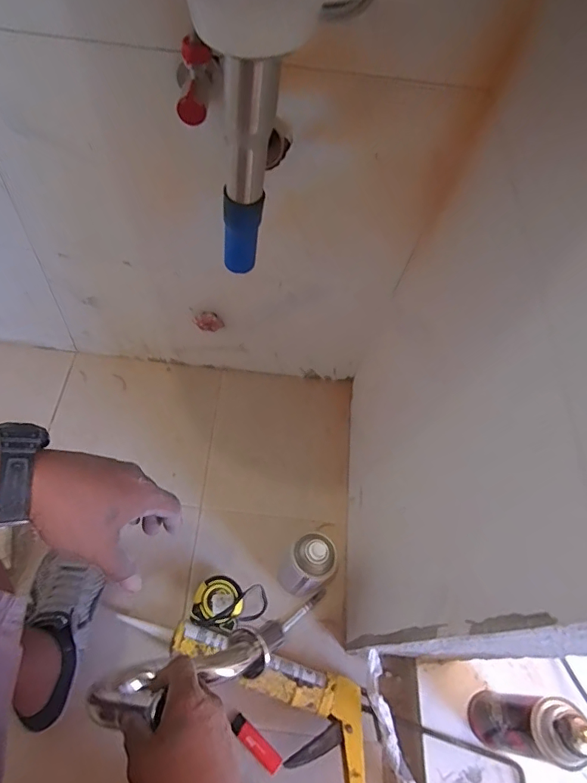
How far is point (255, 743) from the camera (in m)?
0.64
